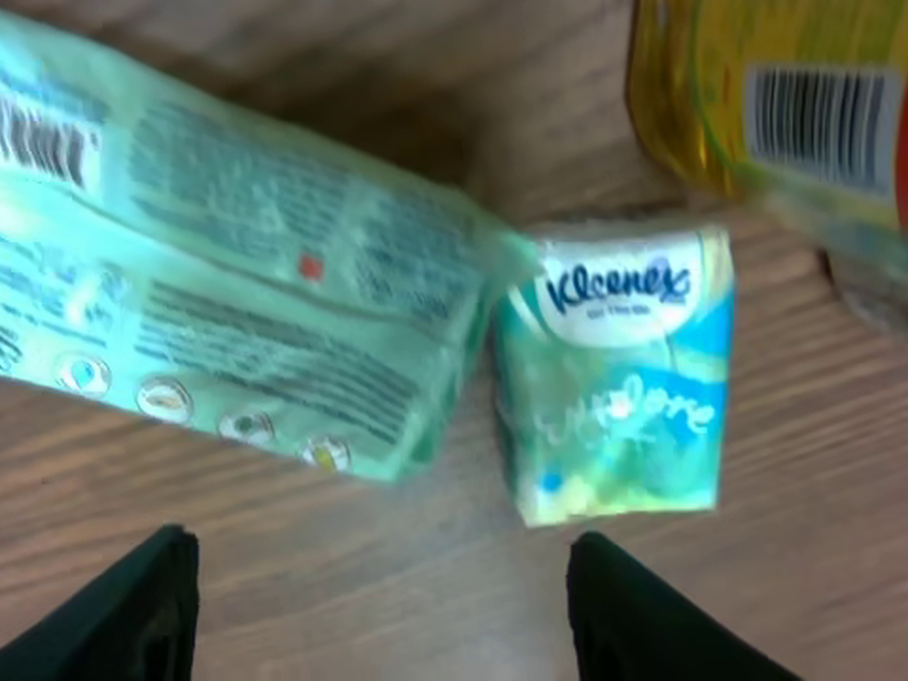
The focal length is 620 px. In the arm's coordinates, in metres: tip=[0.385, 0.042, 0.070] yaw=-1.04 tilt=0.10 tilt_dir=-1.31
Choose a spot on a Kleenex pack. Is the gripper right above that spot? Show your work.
Kleenex pack: pixel (623, 369)
Going straight down, the gripper lands at: (380, 400)
Gap right in the picture ~ 0.053 m
Gap up in the picture ~ 0.007 m
Picture right, in the arm's axes = (cos(yaw), sin(yaw)) = (cos(-1.04), sin(-1.04)) = (0.506, -0.862)
Picture up, in the arm's axes = (-sin(yaw), cos(yaw)) = (0.862, 0.506)
Move = gap right * picture right + gap up * picture up = 0.053 * (0.506, -0.862) + 0.007 * (0.862, 0.506) = (0.033, -0.042) m
Goal = tip + move = (0.385, 0.042) + (0.033, -0.042) = (0.418, 0.000) m
Distance to move = sqrt(0.033**2 + (-0.042)**2) = 0.053 m
Lined up (within 0.02 m)? 0.053 >= 0.02, so no
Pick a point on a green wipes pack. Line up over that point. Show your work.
Green wipes pack: pixel (216, 284)
Going straight down, the gripper lands at: (380, 400)
Gap right in the picture ~ -0.033 m
Gap up in the picture ~ 0.027 m
Picture right, in the arm's axes = (cos(yaw), sin(yaw)) = (cos(-1.04), sin(-1.04)) = (0.506, -0.862)
Picture up, in the arm's axes = (-sin(yaw), cos(yaw)) = (0.862, 0.506)
Move = gap right * picture right + gap up * picture up = -0.033 * (0.506, -0.862) + 0.027 * (0.862, 0.506) = (0.007, 0.042) m
Goal = tip + move = (0.385, 0.042) + (0.007, 0.042) = (0.392, 0.084) m
Distance to move = sqrt(0.007**2 + 0.042**2) = 0.043 m
Lined up before the move (within 0.02 m)? 0.043 >= 0.02, so no
